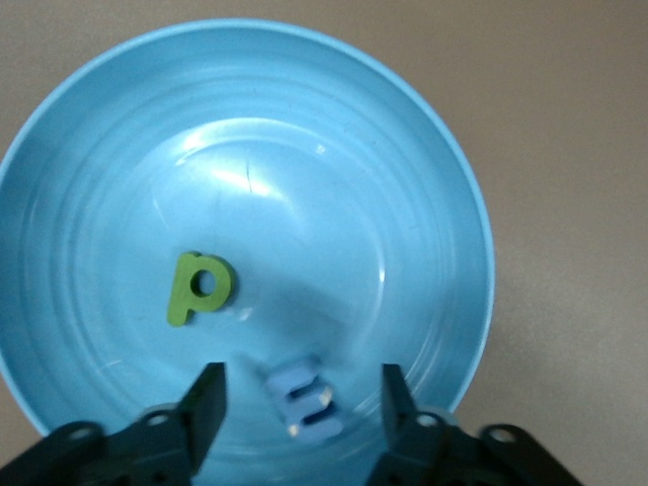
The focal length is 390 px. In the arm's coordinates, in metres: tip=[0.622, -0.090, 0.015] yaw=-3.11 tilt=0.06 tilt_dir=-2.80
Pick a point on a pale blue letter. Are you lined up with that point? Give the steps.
Pale blue letter: pixel (303, 400)
Going straight down, the gripper lands at: (302, 388)
Error right in the image ≈ 0.001 m
Error up in the image ≈ -0.005 m
Image right, in the arm's axes = (cos(yaw), sin(yaw)) = (cos(-3.11), sin(-3.11)) = (-1.000, -0.032)
Image up, in the arm's axes = (-sin(yaw), cos(yaw)) = (0.032, -1.000)
Move = error right × image right + error up × image up = 0.001 × (-1.000, -0.032) + (-0.005) × (0.032, -1.000) = (-0.001, 0.005) m
Target = tip + move = (0.622, -0.090) + (-0.001, 0.005) = (0.621, -0.085) m
Distance to move = √((-0.001)² + 0.005²) = 0.005 m
Lined up (within 0.02 m)? 0.005 < 0.02, so yes
